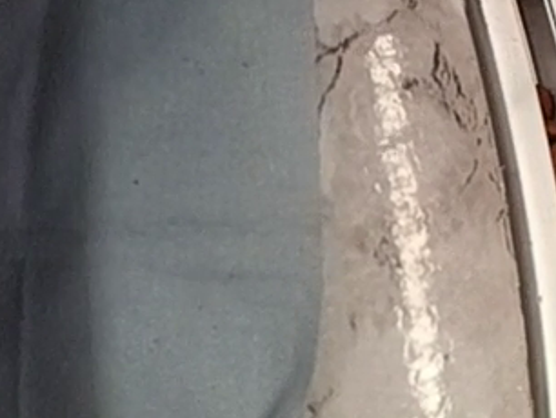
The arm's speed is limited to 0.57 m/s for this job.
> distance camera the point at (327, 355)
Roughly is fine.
Approximately 104 mm.
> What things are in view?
Blue-grey cloth, marbled surface, pale edge strip
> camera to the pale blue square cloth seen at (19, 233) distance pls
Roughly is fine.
Approximately 104 mm.
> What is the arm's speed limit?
0.57 m/s
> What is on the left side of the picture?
A blue-grey cloth is on the left.
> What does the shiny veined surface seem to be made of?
It seems to be made of marble or a marble-look material.
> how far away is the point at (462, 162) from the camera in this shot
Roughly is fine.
Approximately 112 mm.
